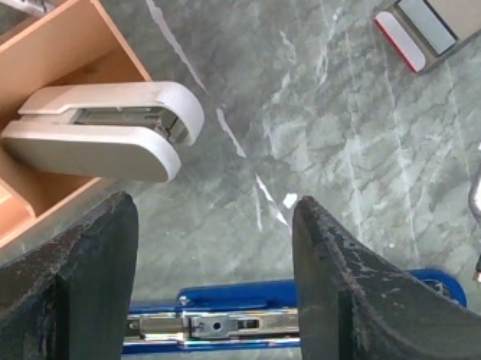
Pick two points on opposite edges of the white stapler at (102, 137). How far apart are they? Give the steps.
Actual size ≈ 4.5 cm
Endpoints: (102, 84), (102, 176)
Size in pixels = 176 - 84 = 92 px
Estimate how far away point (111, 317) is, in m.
0.14
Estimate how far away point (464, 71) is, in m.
0.35
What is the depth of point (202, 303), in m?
0.32
